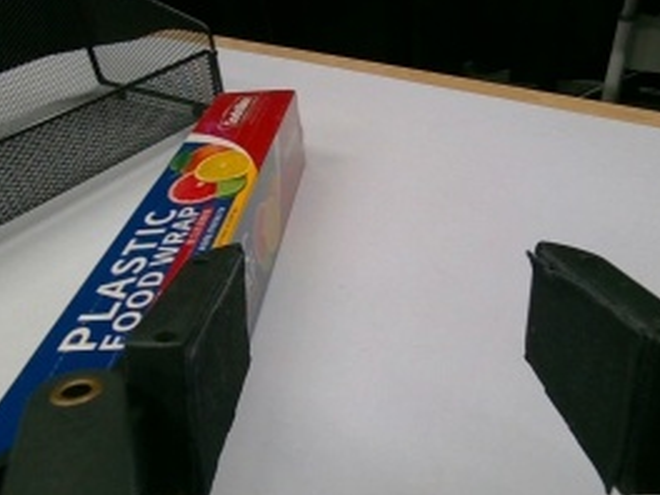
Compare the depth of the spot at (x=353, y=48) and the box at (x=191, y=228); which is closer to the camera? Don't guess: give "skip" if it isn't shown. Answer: box at (x=191, y=228)
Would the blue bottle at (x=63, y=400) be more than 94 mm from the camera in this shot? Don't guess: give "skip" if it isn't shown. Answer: skip
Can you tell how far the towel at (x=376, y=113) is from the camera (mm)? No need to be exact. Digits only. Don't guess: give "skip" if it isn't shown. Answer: skip
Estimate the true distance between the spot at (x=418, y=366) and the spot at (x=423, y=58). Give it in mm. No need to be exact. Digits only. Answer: 1896
